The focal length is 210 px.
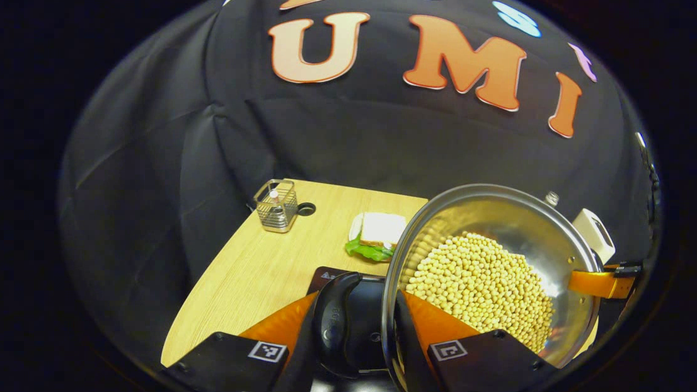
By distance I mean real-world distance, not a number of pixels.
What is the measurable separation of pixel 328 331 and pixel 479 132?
604 millimetres

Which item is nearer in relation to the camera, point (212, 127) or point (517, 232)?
point (517, 232)

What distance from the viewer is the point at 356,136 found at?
559 mm

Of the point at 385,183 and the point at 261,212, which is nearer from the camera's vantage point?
the point at 261,212

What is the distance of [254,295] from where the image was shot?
0.29 m

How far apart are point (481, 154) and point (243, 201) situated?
90.3cm

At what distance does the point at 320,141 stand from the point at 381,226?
1.179 ft

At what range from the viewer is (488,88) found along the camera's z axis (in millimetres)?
342

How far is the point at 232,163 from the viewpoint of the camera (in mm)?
673

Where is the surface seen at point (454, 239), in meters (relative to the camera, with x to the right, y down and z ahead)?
(0.120, 0.055, 0.201)

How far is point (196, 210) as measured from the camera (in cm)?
58.0

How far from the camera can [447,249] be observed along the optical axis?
7.61 inches

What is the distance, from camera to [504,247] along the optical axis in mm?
193

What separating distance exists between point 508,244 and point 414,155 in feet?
1.38

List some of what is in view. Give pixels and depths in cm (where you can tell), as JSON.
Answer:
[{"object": "plate", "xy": [356, 227], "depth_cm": 42.6}, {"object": "wooden table", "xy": [249, 275], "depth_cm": 32.4}, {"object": "wire basket", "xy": [275, 205]}, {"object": "steel pot", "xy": [520, 224], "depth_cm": 18.3}]

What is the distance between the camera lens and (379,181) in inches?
25.68

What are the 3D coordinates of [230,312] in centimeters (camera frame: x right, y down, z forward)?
(-20.9, 22.4, 24.9)

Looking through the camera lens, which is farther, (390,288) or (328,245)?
(328,245)
